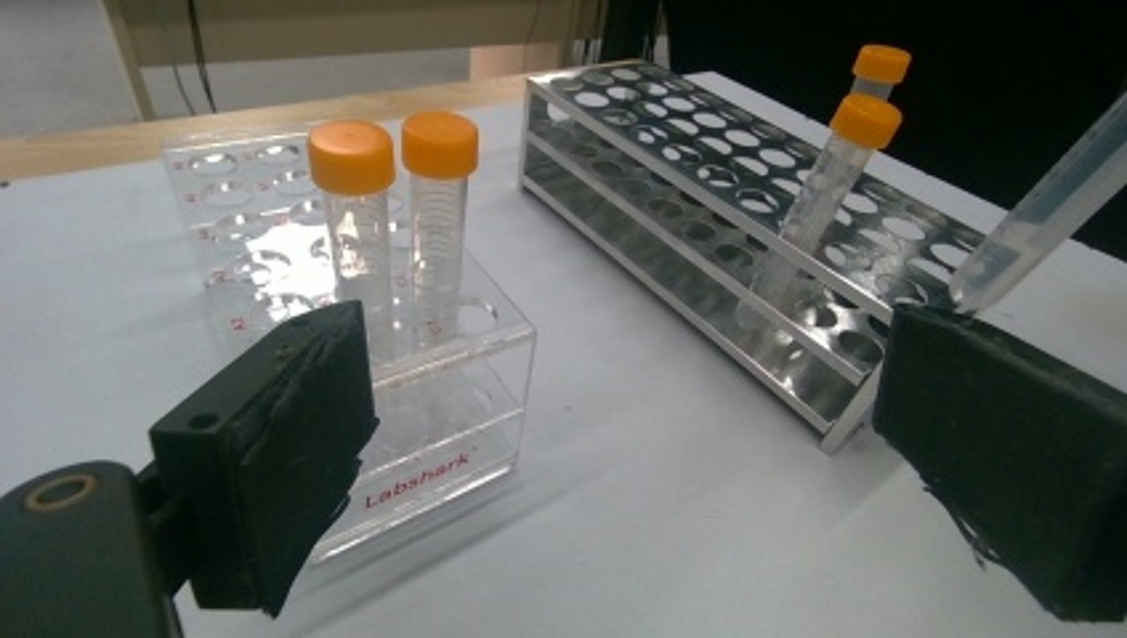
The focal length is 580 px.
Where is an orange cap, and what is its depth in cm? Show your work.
Location: (349, 144)
Edge pixels: (309, 158), (392, 158)
Apparent span = 392 − 309 = 83 px
Actual span ≈ 1.9 cm
Depth = focal length × actual span / apparent span = 580 × 1.9 / 83 = 13.3 cm
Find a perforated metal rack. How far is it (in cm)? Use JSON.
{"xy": [671, 174], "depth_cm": 26.6}
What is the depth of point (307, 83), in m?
2.009
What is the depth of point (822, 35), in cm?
113.0
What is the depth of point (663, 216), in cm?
29.0
